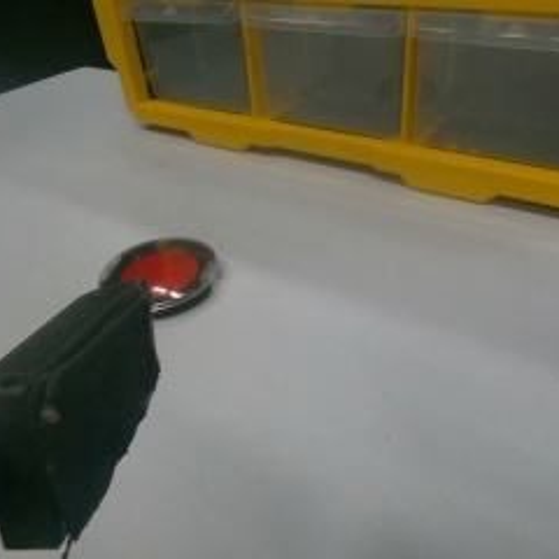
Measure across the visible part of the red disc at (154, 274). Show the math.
True span: about 4.0 cm
Opposite edges: (122, 274), (196, 274)
Apparent span = 196 - 122 = 74 px
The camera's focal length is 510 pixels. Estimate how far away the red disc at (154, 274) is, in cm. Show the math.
Depth = focal length * true span / apparent span = 510 * 4.0 / 74 = 27.6 cm
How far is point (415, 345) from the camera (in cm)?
22.4
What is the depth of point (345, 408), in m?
0.198
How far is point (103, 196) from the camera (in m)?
0.352
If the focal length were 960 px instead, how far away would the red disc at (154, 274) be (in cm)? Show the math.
Depth = focal length * true span / apparent span = 960 * 4.0 / 74 = 51.9 cm
